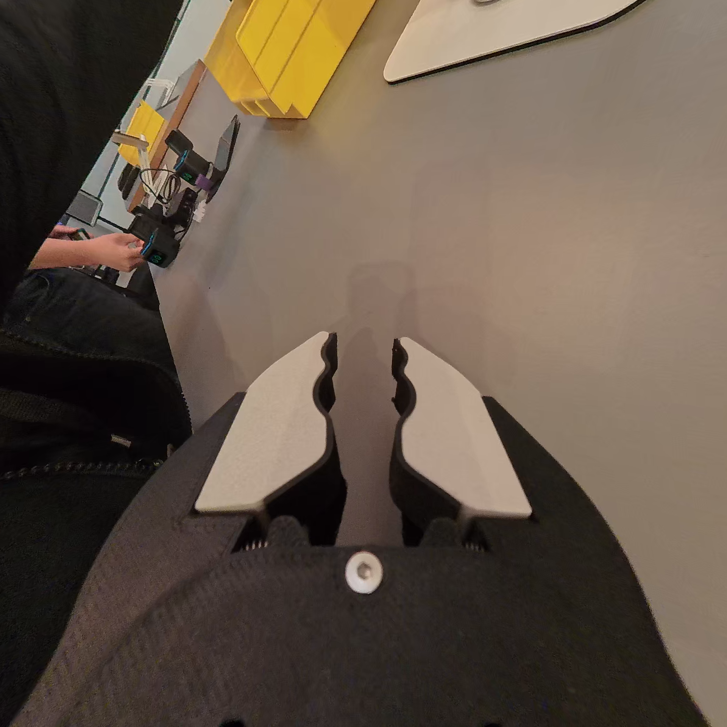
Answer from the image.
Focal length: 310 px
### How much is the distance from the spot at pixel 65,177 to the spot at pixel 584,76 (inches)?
16.2

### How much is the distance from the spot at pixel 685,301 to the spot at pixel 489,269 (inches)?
3.1

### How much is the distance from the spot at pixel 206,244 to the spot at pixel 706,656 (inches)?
25.7

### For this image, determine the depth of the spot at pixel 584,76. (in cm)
16.3

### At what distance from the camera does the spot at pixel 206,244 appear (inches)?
21.1

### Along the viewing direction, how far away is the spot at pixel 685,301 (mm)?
111

